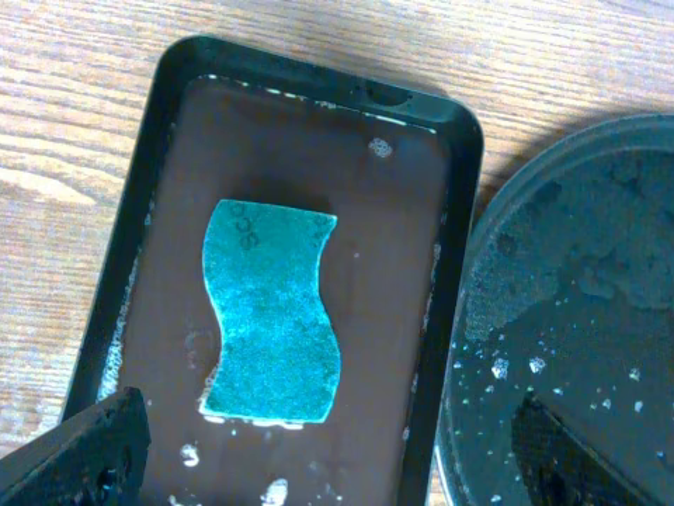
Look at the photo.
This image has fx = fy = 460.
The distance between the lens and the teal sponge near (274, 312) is 24.5 centimeters.
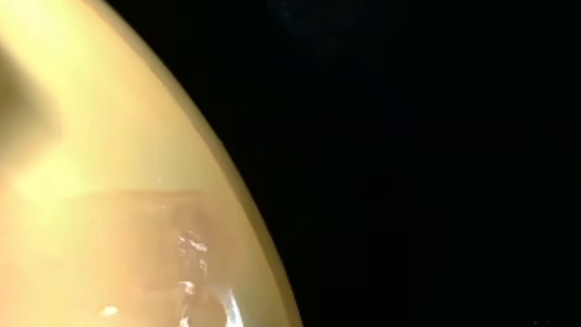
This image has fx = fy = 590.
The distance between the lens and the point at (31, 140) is 10.9 centimeters.
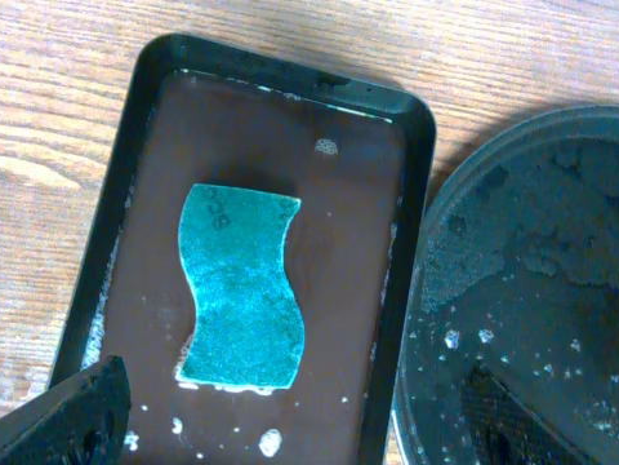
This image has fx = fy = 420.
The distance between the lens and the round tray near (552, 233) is 30.6 centimeters.
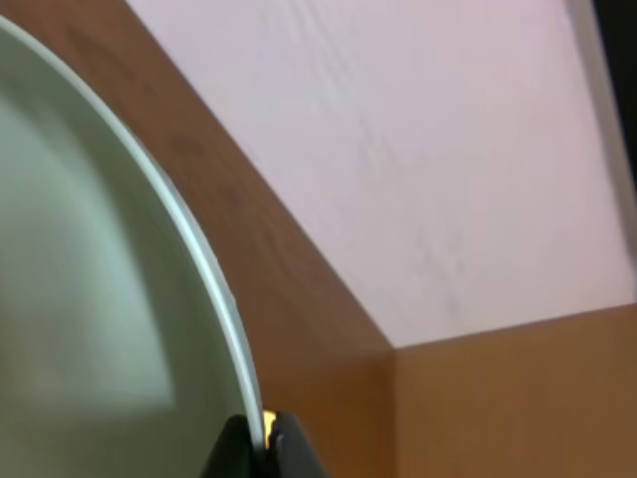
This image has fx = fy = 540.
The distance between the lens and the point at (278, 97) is 59.8 centimeters.
